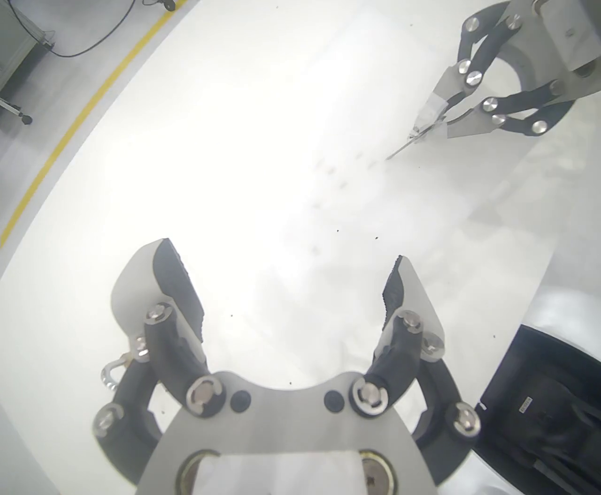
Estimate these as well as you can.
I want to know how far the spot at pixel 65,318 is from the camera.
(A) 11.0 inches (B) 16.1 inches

(A)

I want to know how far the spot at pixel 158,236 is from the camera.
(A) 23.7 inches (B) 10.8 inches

(B)

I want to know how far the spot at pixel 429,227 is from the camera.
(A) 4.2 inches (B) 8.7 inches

(B)

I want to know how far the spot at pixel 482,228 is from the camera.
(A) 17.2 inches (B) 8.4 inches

(B)

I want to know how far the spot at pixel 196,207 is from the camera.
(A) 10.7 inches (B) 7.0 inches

(A)

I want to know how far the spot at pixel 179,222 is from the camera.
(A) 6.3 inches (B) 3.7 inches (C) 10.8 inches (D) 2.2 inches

(C)

